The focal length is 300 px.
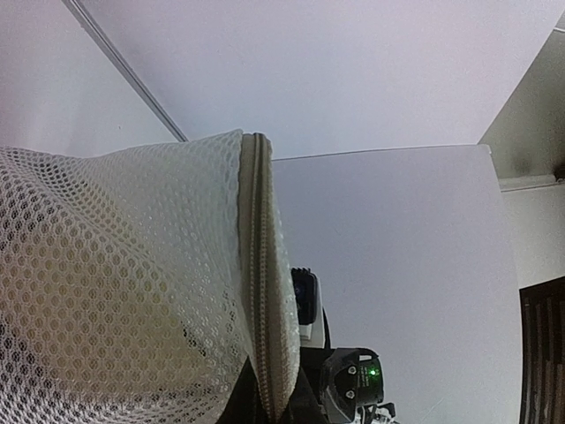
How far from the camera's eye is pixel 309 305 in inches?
10.87

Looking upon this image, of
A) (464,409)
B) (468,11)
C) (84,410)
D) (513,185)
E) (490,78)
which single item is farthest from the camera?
(513,185)

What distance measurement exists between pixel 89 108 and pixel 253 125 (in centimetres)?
45.8

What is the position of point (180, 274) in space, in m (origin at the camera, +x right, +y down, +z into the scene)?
(-0.050, 0.035, 0.153)

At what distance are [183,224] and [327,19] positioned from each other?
19.12 inches

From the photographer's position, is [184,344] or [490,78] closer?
[184,344]

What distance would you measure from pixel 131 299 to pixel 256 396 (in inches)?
4.48

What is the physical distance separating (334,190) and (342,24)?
51.7 centimetres

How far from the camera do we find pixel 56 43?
0.296m

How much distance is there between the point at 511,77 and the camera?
0.557m

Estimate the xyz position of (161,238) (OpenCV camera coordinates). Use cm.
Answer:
(-6.1, 1.7, 15.4)

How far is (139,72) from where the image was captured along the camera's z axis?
540 millimetres

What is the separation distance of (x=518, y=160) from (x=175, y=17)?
5.302 feet

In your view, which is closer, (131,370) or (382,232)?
(131,370)

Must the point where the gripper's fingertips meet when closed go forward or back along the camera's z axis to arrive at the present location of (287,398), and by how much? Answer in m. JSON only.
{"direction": "back", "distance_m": 0.030}

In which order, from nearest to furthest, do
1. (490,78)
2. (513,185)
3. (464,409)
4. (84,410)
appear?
(84,410), (490,78), (464,409), (513,185)

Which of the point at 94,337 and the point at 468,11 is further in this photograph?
the point at 468,11

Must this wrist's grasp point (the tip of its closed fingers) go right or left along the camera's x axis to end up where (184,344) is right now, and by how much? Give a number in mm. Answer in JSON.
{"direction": "left", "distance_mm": 47}

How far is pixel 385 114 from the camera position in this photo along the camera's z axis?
0.745 meters

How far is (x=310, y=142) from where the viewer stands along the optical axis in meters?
0.872

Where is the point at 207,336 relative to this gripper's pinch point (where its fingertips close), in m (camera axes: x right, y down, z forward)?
(-0.035, 0.015, 0.053)

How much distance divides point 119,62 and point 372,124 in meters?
0.652

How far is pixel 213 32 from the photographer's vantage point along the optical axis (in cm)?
47.5

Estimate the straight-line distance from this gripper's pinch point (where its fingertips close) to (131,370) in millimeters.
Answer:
94

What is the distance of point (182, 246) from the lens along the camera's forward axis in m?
0.152

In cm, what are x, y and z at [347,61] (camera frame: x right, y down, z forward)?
(15.0, -30.4, 56.7)

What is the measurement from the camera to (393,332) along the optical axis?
0.752 metres
